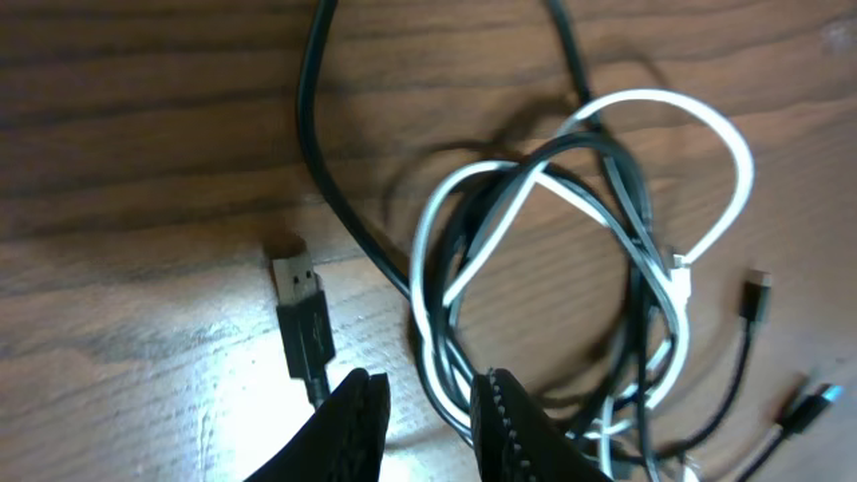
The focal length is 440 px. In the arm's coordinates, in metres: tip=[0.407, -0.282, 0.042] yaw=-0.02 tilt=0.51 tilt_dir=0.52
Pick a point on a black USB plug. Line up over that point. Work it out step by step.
Black USB plug: at (301, 308)
Where the gripper would land: (363, 319)
Gap right in the image ≈ -0.019 m
Gap up in the image ≈ 0.009 m
Image right, in the arm's axes = (cos(yaw), sin(yaw)) = (cos(-0.02), sin(-0.02)) = (1.000, -0.020)
Image up, in the arm's axes = (-sin(yaw), cos(yaw)) = (0.020, 1.000)
Move = gap right × image right + gap up × image up = -0.019 × (1.000, -0.020) + 0.009 × (0.020, 1.000) = (-0.019, 0.009) m
Goal = tip + move = (0.407, -0.282) + (-0.019, 0.009) = (0.388, -0.273) m
Length of the move = √((-0.019)² + 0.009²) = 0.021 m
Lined up already (within 0.02 m)? 0.021 ≥ 0.02, so no
